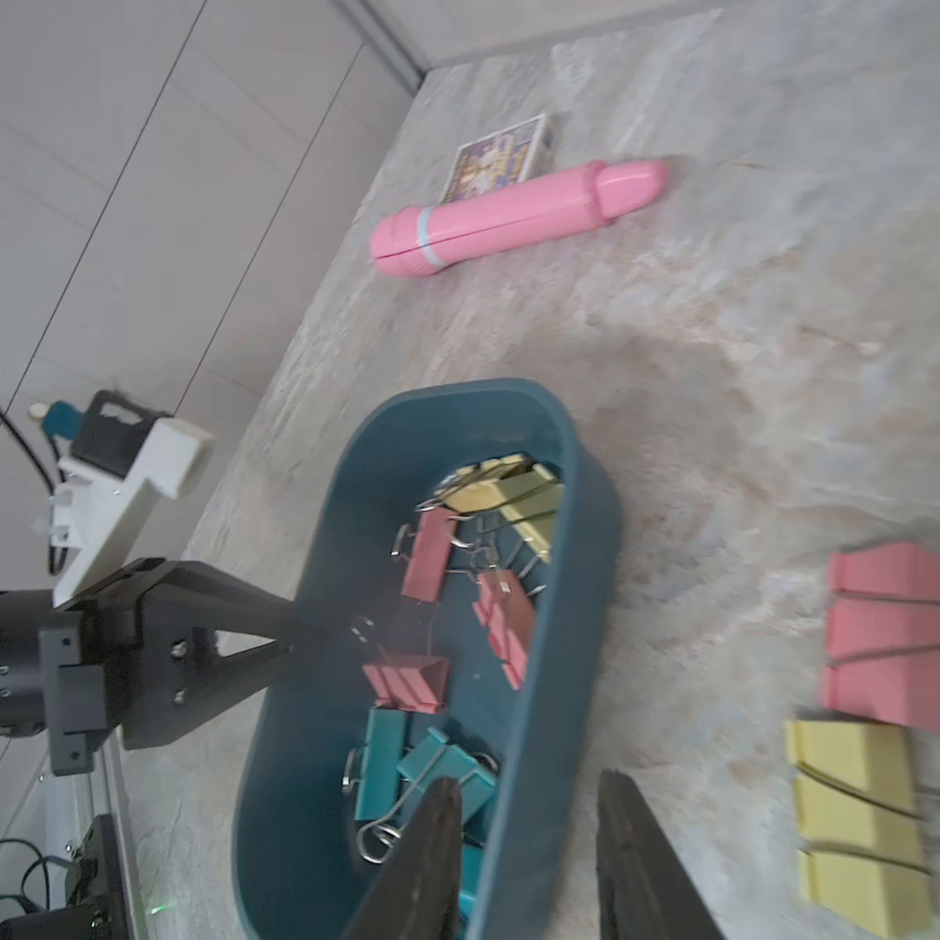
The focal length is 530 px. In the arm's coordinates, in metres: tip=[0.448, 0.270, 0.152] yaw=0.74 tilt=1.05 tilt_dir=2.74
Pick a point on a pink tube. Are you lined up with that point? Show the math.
Pink tube: pixel (574, 200)
Spot straight below the gripper: (742, 785)
Offset right in the picture ≈ -0.037 m
Offset up in the picture ≈ 0.275 m
Picture right, in the arm's axes = (cos(yaw), sin(yaw)) = (cos(0.74), sin(0.74)) = (0.738, 0.674)
Picture up, in the arm's axes = (-sin(yaw), cos(yaw)) = (-0.674, 0.738)
Move = offset right * picture right + offset up * picture up = -0.037 * (0.738, 0.674) + 0.275 * (-0.674, 0.738) = (-0.213, 0.178) m
Goal = tip + move = (0.448, 0.270) + (-0.213, 0.178) = (0.235, 0.448) m
Distance to move = sqrt((-0.213)^2 + 0.178^2) = 0.278 m
Lined up (within 0.02 m)? 0.278 >= 0.02, so no
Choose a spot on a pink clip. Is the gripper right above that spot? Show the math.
Pink clip: pixel (903, 573)
Spot straight below the gripper: (742, 785)
Offset right in the picture ≈ 0.064 m
Offset up in the picture ≈ 0.055 m
Picture right, in the arm's axes = (cos(yaw), sin(yaw)) = (cos(0.74), sin(0.74)) = (0.738, 0.674)
Picture up, in the arm's axes = (-sin(yaw), cos(yaw)) = (-0.674, 0.738)
Move = offset right * picture right + offset up * picture up = 0.064 * (0.738, 0.674) + 0.055 * (-0.674, 0.738) = (0.010, 0.084) m
Goal = tip + move = (0.448, 0.270) + (0.010, 0.084) = (0.458, 0.354) m
Distance to move = sqrt(0.010^2 + 0.084^2) = 0.085 m
Lined up (within 0.02 m)? 0.085 >= 0.02, so no
